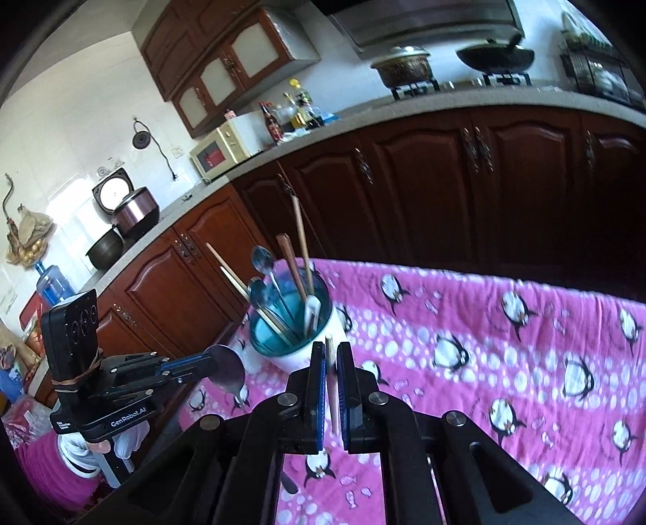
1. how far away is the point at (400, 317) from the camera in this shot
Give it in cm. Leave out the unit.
36.1
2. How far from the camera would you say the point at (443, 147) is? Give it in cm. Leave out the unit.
64.4
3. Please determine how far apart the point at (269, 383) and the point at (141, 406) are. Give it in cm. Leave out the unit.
26.6
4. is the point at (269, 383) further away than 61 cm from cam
no
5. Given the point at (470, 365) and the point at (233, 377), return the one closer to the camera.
point at (233, 377)
